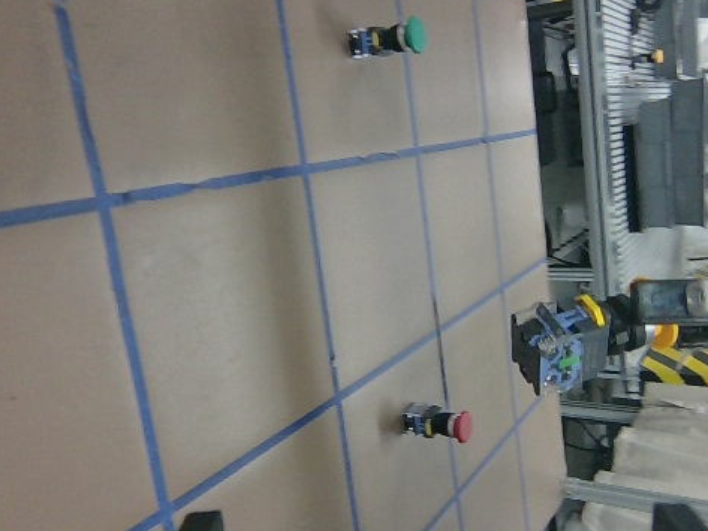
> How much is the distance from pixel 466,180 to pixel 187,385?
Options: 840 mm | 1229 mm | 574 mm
574 mm
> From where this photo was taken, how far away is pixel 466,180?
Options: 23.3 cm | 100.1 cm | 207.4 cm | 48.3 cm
100.1 cm
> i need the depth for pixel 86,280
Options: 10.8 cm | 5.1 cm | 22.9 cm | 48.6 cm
48.6 cm
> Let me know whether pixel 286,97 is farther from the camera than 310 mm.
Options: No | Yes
Yes
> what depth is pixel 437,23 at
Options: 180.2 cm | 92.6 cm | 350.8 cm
92.6 cm
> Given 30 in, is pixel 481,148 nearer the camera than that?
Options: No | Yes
No
